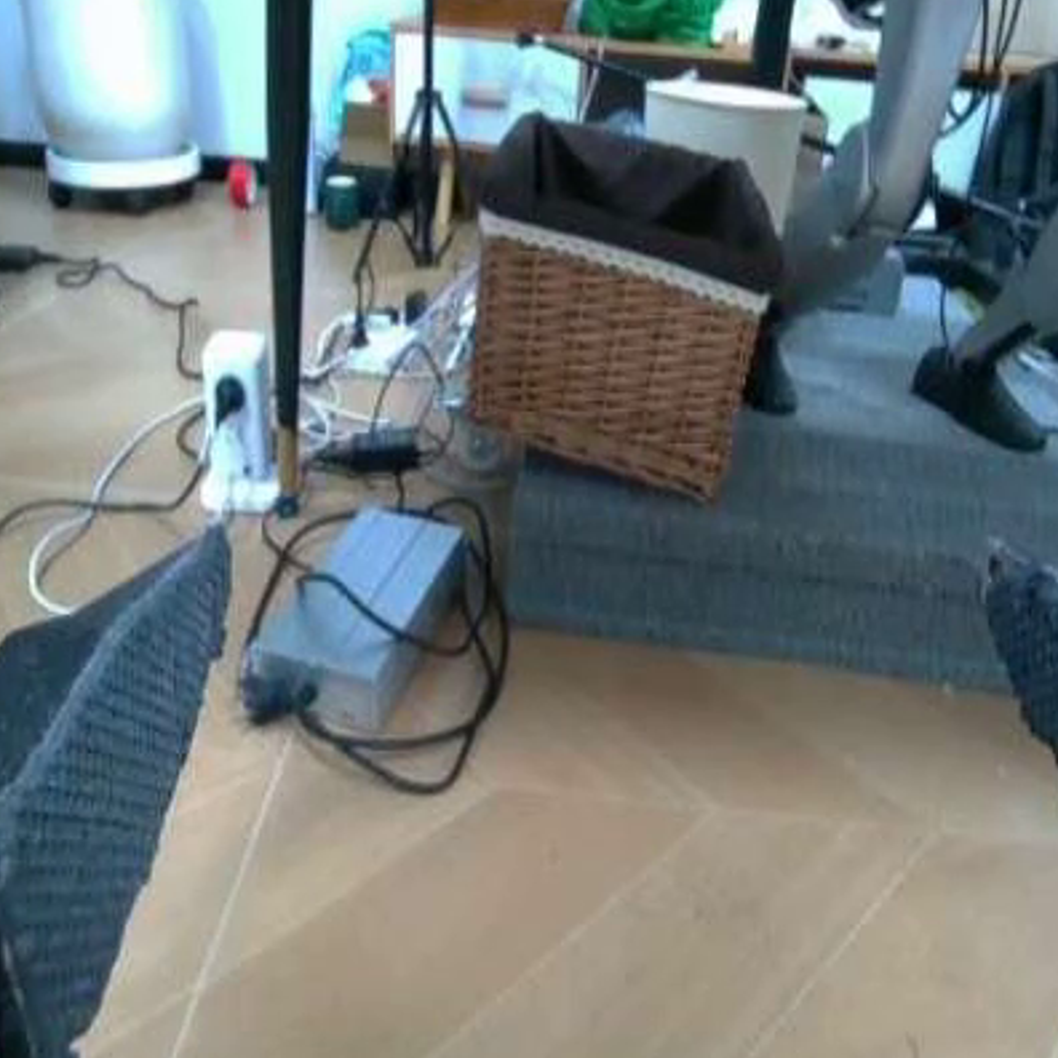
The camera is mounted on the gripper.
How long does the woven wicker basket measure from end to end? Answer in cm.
28.1
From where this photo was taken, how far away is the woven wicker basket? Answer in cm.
91.4
